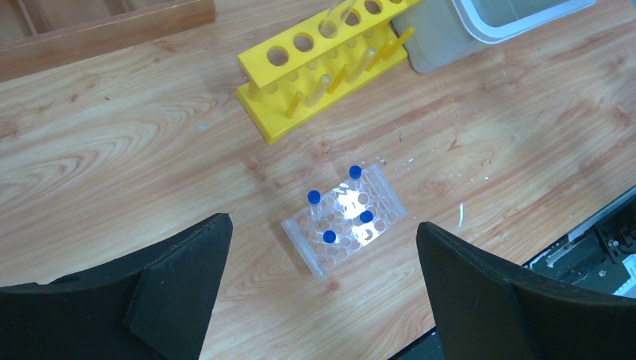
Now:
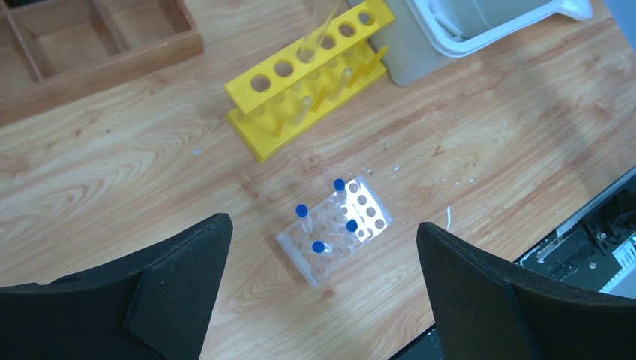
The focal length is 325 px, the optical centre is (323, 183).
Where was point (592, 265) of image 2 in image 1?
[602, 273]
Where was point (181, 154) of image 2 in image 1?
[185, 129]
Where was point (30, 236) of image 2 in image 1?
[16, 206]
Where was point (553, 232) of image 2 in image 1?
[565, 236]
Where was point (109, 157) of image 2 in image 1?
[106, 126]
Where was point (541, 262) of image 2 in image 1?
[550, 266]
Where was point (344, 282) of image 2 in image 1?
[350, 275]
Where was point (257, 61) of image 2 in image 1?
[274, 33]
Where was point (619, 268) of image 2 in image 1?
[628, 277]
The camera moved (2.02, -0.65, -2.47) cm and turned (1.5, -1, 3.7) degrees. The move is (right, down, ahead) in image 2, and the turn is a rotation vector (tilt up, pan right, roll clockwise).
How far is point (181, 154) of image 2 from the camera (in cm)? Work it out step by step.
In image 1: (185, 129)
Lens distortion: small
Corrected for the turn = (185, 129) rotated by (-1.5, 1, -3.7) degrees = (189, 147)
Shift in x = 189 − 181 = 8 px, too small to triangulate
Depth ≈ 40.5 cm
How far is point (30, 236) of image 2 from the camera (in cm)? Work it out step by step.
In image 1: (16, 206)
Lens distortion: small
Corrected for the turn = (16, 206) rotated by (-1.5, 1, -3.7) degrees = (28, 233)
Shift in y = 233 − 236 = -3 px, too small to triangulate
Depth ≈ 35.3 cm
